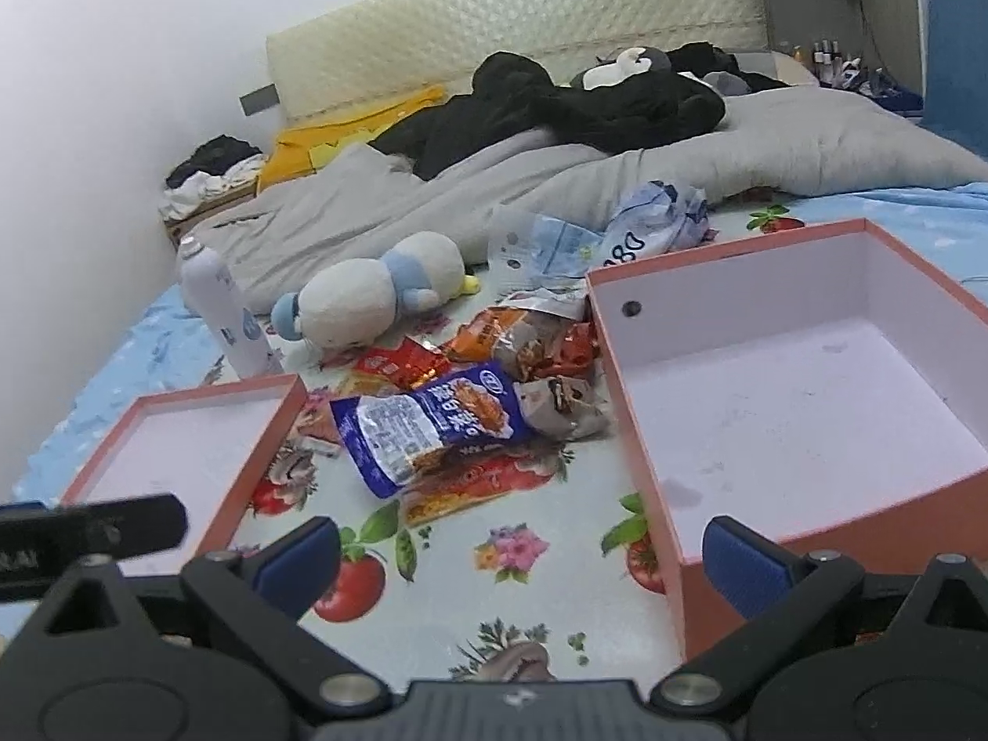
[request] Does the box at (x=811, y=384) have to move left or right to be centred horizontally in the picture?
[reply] Left
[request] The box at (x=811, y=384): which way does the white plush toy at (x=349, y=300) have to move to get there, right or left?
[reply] Right
